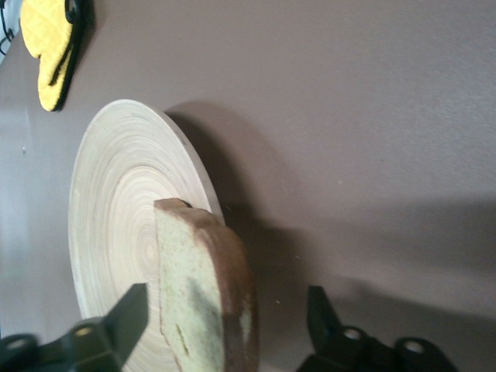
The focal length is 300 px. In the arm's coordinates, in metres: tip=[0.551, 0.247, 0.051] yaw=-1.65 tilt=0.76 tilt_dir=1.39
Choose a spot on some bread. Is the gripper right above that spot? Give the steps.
Bread: pixel (194, 264)
Spot straight below the gripper: (230, 296)
Offset right in the picture ≈ -0.016 m
Offset up in the picture ≈ 0.018 m
Picture right, in the arm's axes = (cos(yaw), sin(yaw)) = (cos(-1.65), sin(-1.65)) = (-0.079, -0.997)
Picture up, in the arm's axes = (-sin(yaw), cos(yaw)) = (0.997, -0.079)
Move = offset right × picture right + offset up × picture up = -0.016 × (-0.079, -0.997) + 0.018 × (0.997, -0.079) = (0.019, 0.015) m
Target = tip + move = (0.551, 0.247) + (0.019, 0.015) = (0.570, 0.262) m
Distance to move = √(0.019² + 0.015²) = 0.024 m
Lined up (within 0.02 m)? 0.024 ≥ 0.02, so no
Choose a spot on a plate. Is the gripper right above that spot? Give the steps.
Plate: pixel (115, 201)
Spot straight below the gripper: (230, 296)
Offset right in the picture ≈ -0.230 m
Offset up in the picture ≈ 0.037 m
Picture right, in the arm's axes = (cos(yaw), sin(yaw)) = (cos(-1.65), sin(-1.65)) = (-0.079, -0.997)
Picture up, in the arm's axes = (-sin(yaw), cos(yaw)) = (0.997, -0.079)
Move = offset right × picture right + offset up × picture up = -0.230 × (-0.079, -0.997) + 0.037 × (0.997, -0.079) = (0.055, 0.226) m
Target = tip + move = (0.551, 0.247) + (0.055, 0.226) = (0.606, 0.473) m
Distance to move = √(0.055² + 0.226²) = 0.233 m
Lined up (within 0.02 m)? 0.233 ≥ 0.02, so no
